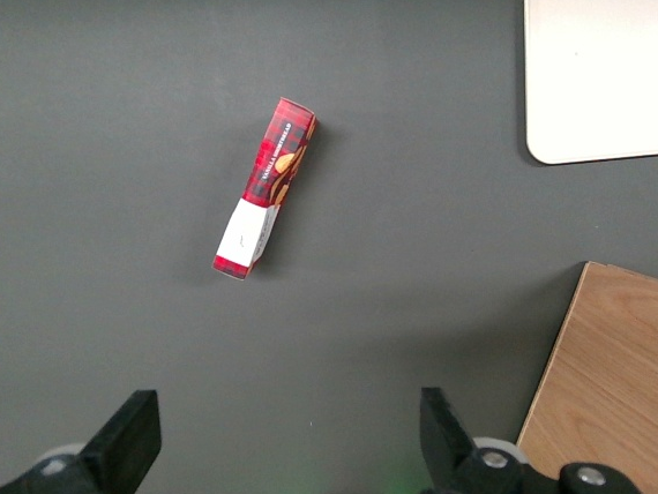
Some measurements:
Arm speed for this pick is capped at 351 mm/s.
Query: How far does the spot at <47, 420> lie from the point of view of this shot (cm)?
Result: Around 66.6 cm
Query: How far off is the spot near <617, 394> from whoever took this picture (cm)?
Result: Around 51.1 cm
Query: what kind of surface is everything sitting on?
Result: A plain grey flat surface
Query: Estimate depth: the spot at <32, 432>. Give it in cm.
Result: Around 67.0 cm
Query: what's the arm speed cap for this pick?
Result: The cap is 351 mm/s.
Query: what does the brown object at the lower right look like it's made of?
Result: It looks like wood or a wood-grain board.
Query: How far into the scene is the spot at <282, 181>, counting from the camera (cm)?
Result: Around 53.6 cm
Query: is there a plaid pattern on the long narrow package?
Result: Yes, it's plaid
